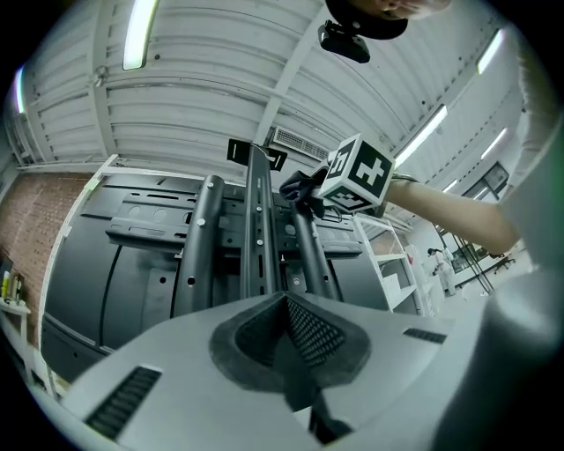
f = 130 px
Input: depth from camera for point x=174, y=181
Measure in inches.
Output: I'd estimate 15.4 in.
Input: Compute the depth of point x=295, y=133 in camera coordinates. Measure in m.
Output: Close to 1.217 m.
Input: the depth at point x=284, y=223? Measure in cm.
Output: Somewhere near 32.4 cm.
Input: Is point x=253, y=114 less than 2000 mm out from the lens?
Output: Yes
